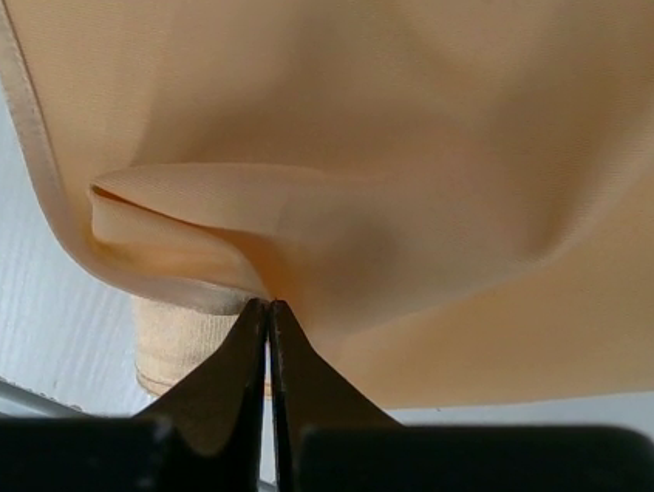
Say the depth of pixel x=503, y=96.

Looks like 15.6 centimeters.

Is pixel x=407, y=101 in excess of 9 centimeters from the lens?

yes

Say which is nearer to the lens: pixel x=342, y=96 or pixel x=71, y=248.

Pixel x=342, y=96 is nearer.

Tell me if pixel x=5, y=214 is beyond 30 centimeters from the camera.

no

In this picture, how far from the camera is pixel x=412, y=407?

I'd estimate 20.7 centimeters.

